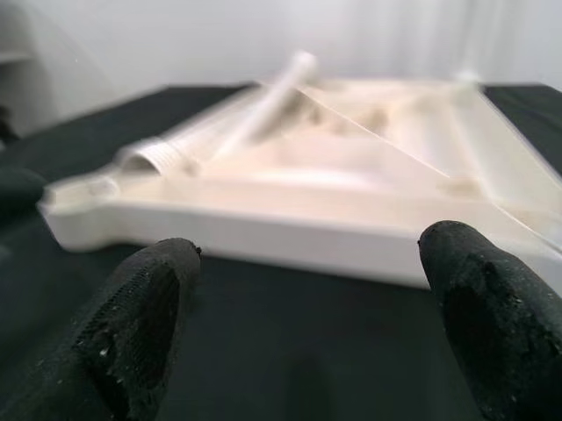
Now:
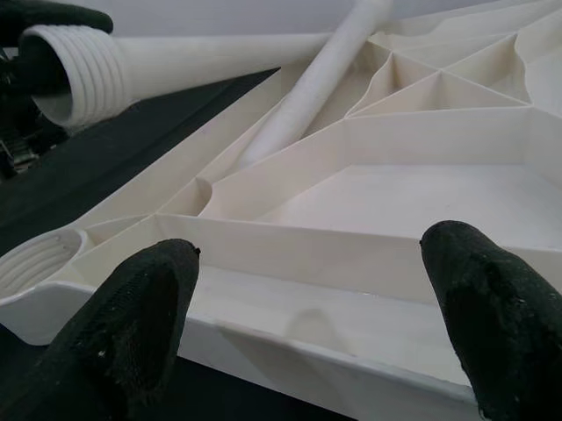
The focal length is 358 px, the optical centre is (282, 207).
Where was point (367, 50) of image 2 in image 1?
[300, 97]
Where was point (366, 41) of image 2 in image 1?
[299, 91]
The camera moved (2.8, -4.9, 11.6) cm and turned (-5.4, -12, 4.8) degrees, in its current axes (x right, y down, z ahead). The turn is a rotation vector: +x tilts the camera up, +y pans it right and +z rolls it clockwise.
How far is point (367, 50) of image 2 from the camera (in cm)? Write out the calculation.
Match in image 1: (300, 97)
Lens distortion: small
Corrected for the turn = (300, 97) rotated by (5.4, 12, -4.8) degrees = (368, 50)
Disparity in x = 368 − 367 = 1 px, too small to triangulate
Estimated depth ≈ 36.5 cm
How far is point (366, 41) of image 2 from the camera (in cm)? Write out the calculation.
Match in image 1: (299, 91)
Lens distortion: small
Corrected for the turn = (299, 91) rotated by (5.4, 12, -4.8) degrees = (366, 44)
Disparity in y = 44 − 41 = 3 px, too small to triangulate
Estimated depth ≈ 36.4 cm
